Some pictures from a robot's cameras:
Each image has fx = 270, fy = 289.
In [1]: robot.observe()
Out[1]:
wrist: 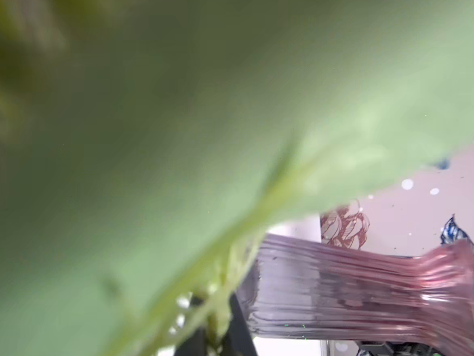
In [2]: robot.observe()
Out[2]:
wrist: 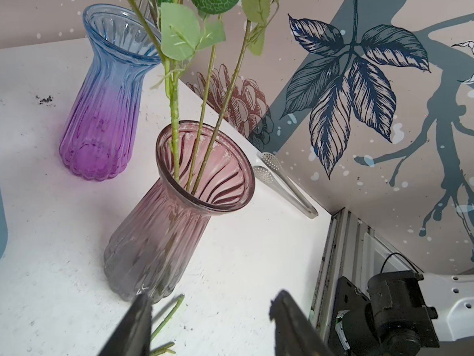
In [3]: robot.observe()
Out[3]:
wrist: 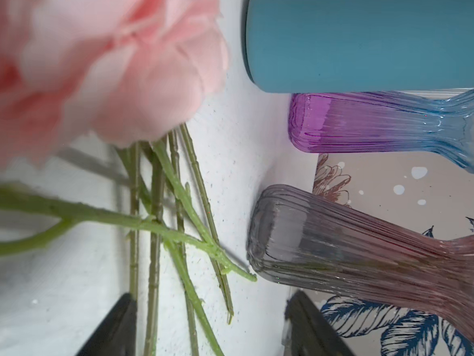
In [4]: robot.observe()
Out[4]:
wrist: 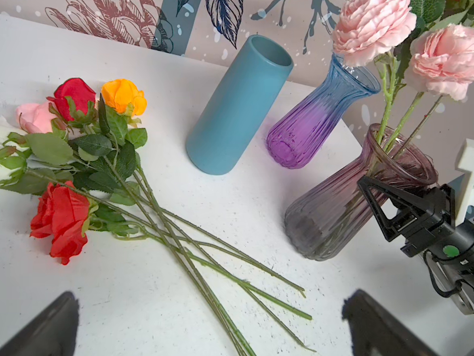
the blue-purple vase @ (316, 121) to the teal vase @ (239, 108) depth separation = 14.5 cm.
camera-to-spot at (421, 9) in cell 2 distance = 48.5 cm.
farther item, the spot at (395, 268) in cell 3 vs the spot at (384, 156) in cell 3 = The spot at (384, 156) in cell 3.
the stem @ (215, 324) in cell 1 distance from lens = 8.0 cm.
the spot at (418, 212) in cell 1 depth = 67.5 cm.
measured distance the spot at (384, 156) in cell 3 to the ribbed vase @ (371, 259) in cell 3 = 55.9 cm.
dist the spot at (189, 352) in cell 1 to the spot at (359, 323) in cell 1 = 24.3 cm.
